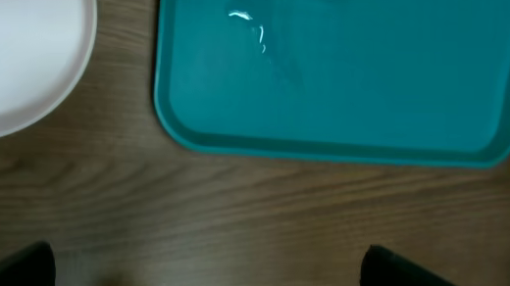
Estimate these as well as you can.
For the next grasp on the turquoise tray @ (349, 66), shift left or shift right? Reply in plain English.
Pretty sure it's right.
Along the gripper's pointing direction, would the turquoise tray lie beyond a 160 millimeters advance?
yes
vertical offset, wrist-cam image, gripper line to the turquoise tray
(Unit: millimetres) Reply in plain English.
Should be 7 millimeters up.
